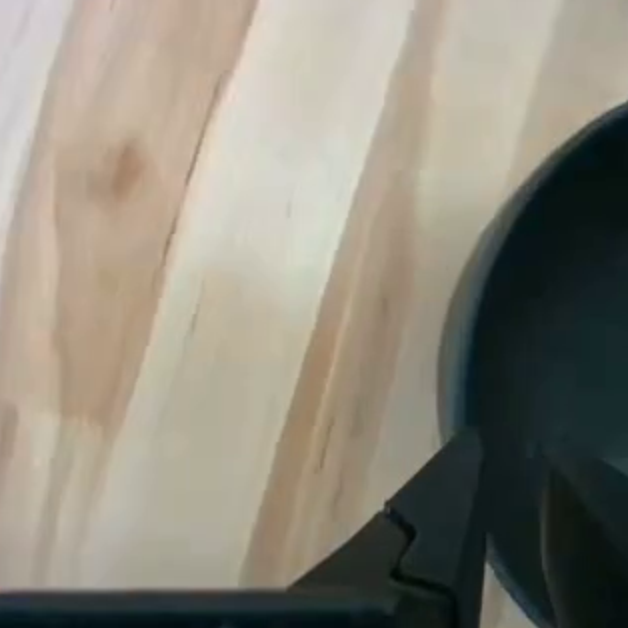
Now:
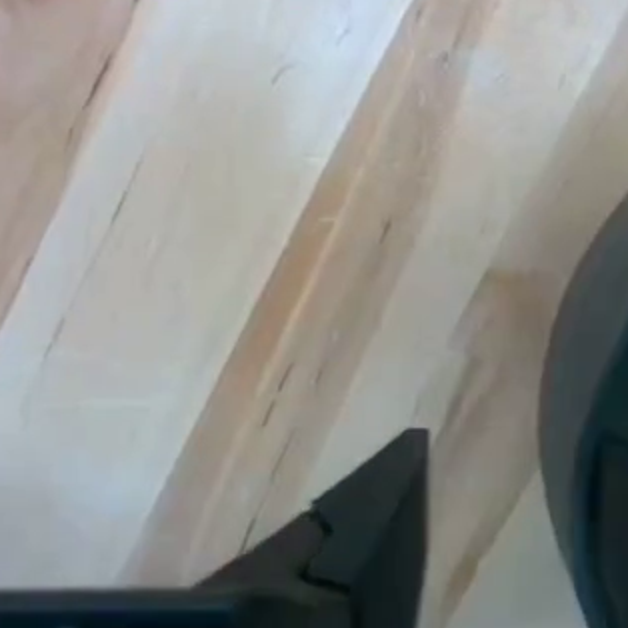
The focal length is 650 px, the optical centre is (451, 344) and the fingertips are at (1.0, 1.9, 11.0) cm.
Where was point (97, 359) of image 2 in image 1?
[191, 437]
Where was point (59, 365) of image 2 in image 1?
[165, 445]
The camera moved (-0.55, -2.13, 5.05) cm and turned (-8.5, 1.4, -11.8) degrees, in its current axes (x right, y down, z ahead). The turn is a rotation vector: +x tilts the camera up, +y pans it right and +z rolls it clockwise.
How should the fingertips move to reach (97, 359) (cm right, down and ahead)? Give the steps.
Match in image 1: (191, 437)
Lens distortion: small
Without the rotation = (191, 437) rotated by (8.5, -1.4, 11.8) degrees = (170, 284)
Shift in y = 284 - 359 = -75 px
Pixels from centre = 284 - 344 = -60 px
Depth = (focal length × move down - pixels from centre × move ahead) / shift = (650 × (-2.13) - (-60) × 5.05) / (-75) = (-1384.5 - (-303)) / (-75) = -1081.5 / (-75) = 14.4 cm
Right of the camera = (x - centre x) × depth / focal length = (97 - 451) × 14.4 / 650 = -7.8 cm
Down from the camera = (y - centre y) × depth / focal length = (359 - 344) × 14.4 / 650 = 0.3 cm
Offset = (right, down, depth) - fingertips = (-7.8, 0.3, 14.4) - (1.0, 1.9, 11.0) = (-8.8, -1.6, 3.4) cm
Is that point where the fingertips would close? no
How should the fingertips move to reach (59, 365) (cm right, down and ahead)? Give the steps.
Match in image 1: (165, 445)
Lens distortion: small
Without the rotation = (165, 445) rotated by (8.5, -1.4, 11.8) degrees = (143, 287)
Shift in x = 143 - 59 = 84 px
Pixels from centre = 143 - 451 = -308 px
Depth = (focal length × move right - pixels from centre × move ahead) / shift = (650 × (-0.55) - (-308) × 5.05) / 84 = (-357.5 - (-1555.4)) / 84 = 1197.9 / 84 = 14.3 cm
Right of the camera = (x - centre x) × depth / focal length = (59 - 451) × 14.3 / 650 = -8.6 cm
Down from the camera = (y - centre y) × depth / focal length = (365 - 344) × 14.3 / 650 = 0.5 cm
Offset = (right, down, depth) - fingertips = (-8.6, 0.5, 14.3) - (1.0, 1.9, 11.0) = (-9.6, -1.4, 3.3) cm
Is that point where the fingertips would close? no
